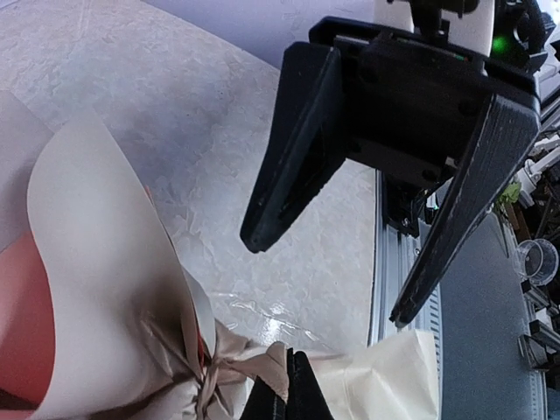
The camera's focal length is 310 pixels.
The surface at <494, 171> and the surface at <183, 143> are 0.305 m apart.
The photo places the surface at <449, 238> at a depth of 0.077 m.
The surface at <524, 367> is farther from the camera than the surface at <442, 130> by 0.314 m.
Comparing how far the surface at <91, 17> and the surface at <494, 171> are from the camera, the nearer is the surface at <494, 171>.
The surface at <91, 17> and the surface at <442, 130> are 0.535 m apart.
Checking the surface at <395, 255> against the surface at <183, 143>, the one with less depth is the surface at <183, 143>.
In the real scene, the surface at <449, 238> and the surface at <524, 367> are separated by 0.632 m, point to point.
